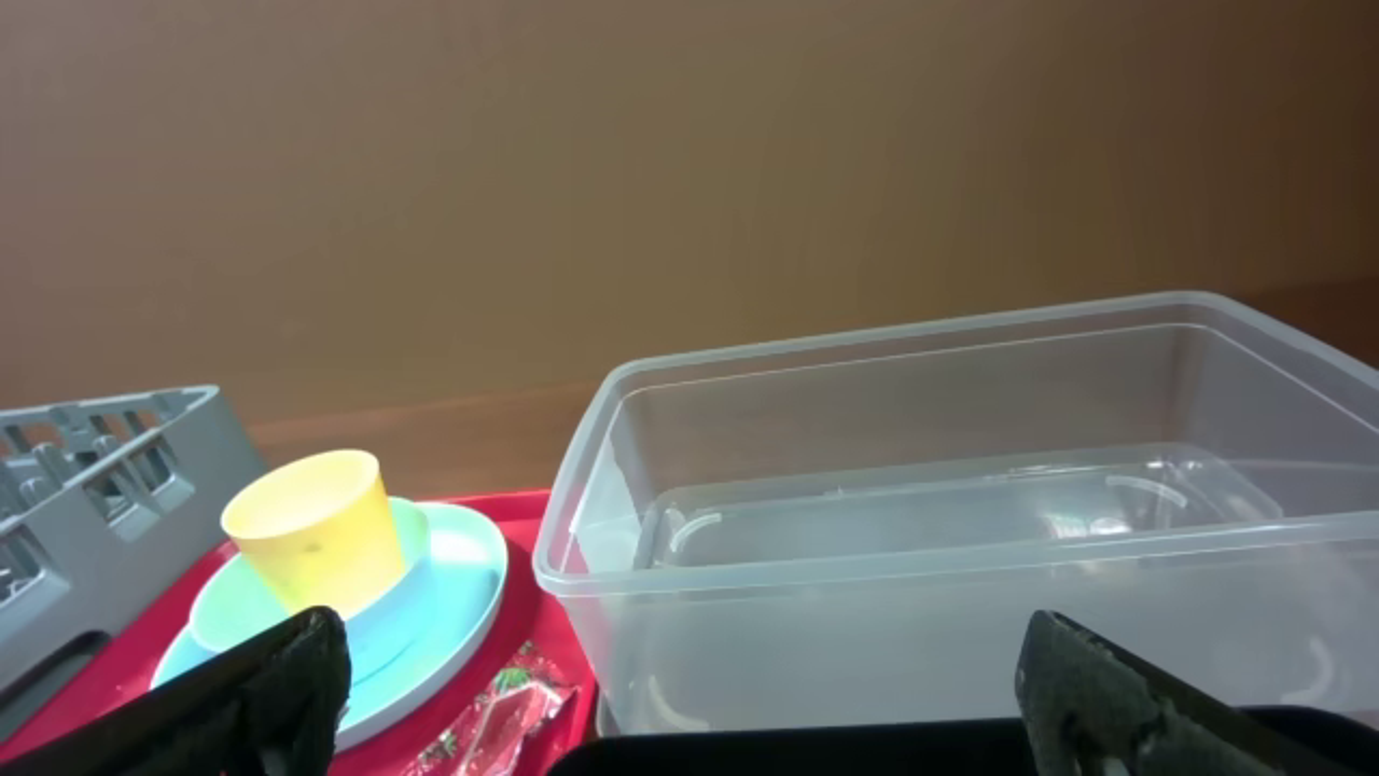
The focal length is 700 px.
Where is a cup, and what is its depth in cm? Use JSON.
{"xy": [309, 518], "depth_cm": 33.2}
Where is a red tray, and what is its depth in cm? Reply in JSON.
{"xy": [113, 680], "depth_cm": 38.2}
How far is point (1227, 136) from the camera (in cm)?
51.6
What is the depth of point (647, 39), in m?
0.525
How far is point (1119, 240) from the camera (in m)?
0.557
